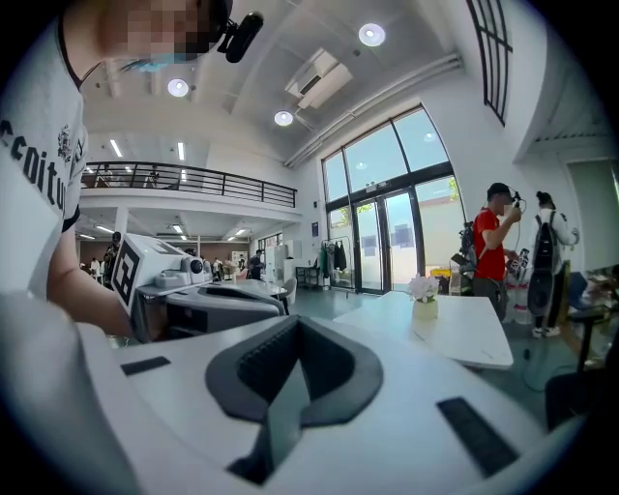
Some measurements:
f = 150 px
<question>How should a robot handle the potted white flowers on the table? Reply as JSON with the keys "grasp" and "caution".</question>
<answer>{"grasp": "hold the pot gently around its sides", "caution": "keep it upright and avoid crushing the flowers"}</answer>
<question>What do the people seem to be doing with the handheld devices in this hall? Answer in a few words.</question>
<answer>Setting up or testing gripper devices</answer>
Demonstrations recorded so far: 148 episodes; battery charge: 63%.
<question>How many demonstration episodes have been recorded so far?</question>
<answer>So far, 148 episodes have been recorded.</answer>
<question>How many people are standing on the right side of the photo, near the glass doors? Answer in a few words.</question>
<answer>Two people</answer>
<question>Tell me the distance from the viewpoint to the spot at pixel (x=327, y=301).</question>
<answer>3.34 meters.</answer>
